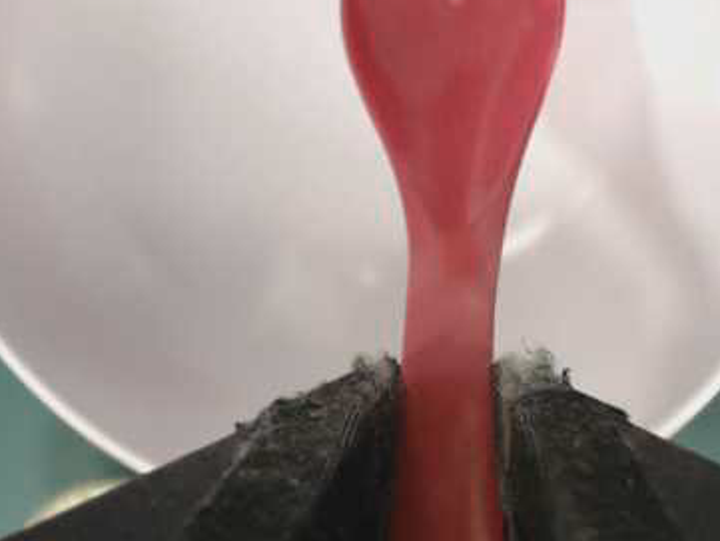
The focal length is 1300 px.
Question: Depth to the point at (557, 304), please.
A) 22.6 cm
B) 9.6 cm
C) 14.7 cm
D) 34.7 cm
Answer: A

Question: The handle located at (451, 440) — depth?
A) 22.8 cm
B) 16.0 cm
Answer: B

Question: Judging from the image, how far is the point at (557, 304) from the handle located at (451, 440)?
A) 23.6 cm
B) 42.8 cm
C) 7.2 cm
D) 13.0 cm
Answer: C

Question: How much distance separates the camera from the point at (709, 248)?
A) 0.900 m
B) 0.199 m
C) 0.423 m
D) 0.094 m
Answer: B

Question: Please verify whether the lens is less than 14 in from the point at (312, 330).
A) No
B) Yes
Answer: B

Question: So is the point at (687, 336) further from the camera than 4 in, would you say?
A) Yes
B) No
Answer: A

